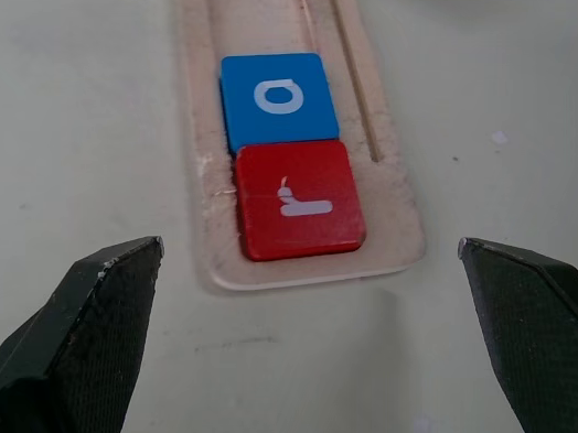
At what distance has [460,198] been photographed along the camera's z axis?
0.14 meters

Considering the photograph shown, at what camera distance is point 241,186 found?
4.67 inches

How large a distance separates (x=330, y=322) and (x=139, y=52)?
10.2cm

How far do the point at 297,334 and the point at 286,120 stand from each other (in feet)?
0.20

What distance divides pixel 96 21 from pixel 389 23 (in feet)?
0.33

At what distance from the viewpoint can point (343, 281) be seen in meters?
0.12

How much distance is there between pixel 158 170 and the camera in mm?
122

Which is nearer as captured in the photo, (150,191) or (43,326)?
(43,326)

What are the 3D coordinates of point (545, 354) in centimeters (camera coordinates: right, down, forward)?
(4.3, 2.3, 7.4)

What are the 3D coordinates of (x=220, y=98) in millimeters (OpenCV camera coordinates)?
(-21, -37, 135)

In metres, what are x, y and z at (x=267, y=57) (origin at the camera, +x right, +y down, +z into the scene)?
(-0.007, -0.050, 0.136)

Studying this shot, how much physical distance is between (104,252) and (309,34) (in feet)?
0.35

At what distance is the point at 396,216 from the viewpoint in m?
0.13

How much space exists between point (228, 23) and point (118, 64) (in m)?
0.04

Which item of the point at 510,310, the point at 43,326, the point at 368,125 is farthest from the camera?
the point at 368,125

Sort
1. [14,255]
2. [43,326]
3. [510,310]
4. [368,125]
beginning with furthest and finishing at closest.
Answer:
[368,125] → [14,255] → [510,310] → [43,326]

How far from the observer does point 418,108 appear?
147mm

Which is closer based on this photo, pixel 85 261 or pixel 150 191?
pixel 85 261

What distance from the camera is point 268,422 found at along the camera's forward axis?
10.3 centimetres

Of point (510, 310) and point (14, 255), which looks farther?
point (14, 255)

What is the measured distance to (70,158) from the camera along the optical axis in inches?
4.66

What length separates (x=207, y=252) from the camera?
11.6cm
